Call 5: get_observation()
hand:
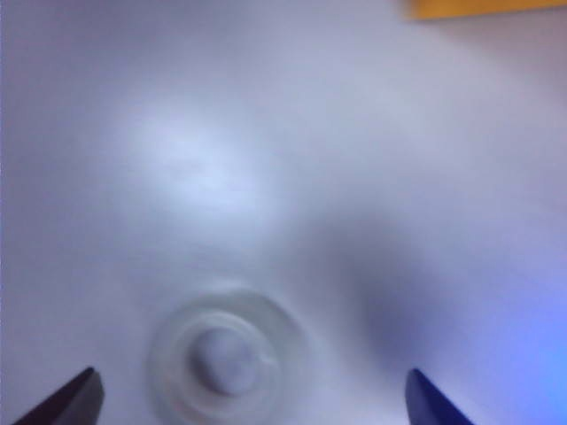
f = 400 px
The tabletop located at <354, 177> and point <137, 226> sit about eight centimetres from each other.
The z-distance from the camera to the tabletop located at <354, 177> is fourteen centimetres.
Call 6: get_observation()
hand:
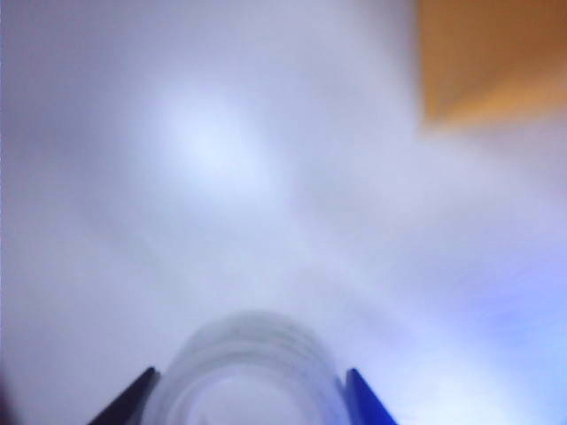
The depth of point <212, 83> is eighteen centimetres.
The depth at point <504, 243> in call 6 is eighteen centimetres.
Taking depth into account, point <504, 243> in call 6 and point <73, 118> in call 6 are twenty centimetres apart.
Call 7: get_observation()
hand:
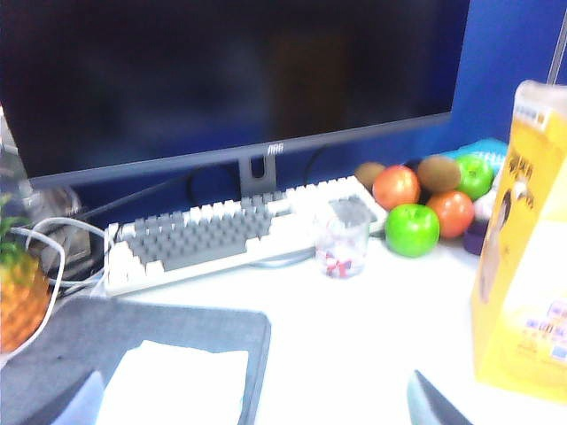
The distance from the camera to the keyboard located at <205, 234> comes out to sixty-one centimetres.
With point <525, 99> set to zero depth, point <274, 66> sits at fifteen centimetres.
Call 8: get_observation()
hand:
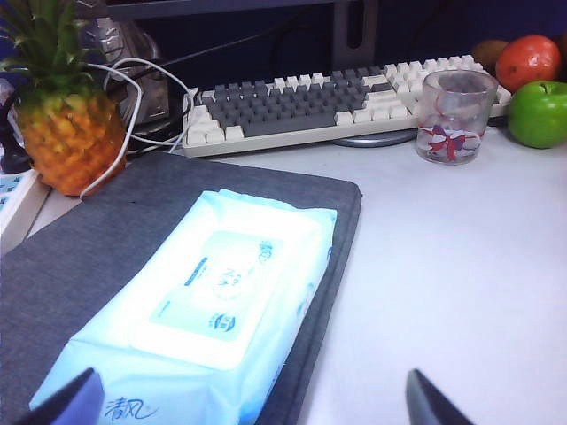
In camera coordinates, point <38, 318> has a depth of thirty centimetres.
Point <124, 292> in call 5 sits fifteen centimetres from the camera.
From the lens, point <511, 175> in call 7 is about thirty-nine centimetres away.
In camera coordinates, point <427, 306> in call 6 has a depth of eighteen centimetres.
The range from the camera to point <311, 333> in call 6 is nineteen centimetres.
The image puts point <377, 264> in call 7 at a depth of sixty-one centimetres.
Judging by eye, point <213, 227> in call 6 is nineteen centimetres from the camera.
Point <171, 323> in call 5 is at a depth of fourteen centimetres.
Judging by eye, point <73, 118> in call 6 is nineteen centimetres from the camera.
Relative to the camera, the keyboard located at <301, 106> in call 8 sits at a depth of fifty-four centimetres.
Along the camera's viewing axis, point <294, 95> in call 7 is fifty-four centimetres out.
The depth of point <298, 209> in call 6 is eighteen centimetres.
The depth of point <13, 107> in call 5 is fifteen centimetres.
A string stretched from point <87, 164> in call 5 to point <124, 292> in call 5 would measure five centimetres.
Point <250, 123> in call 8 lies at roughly fifty-two centimetres from the camera.
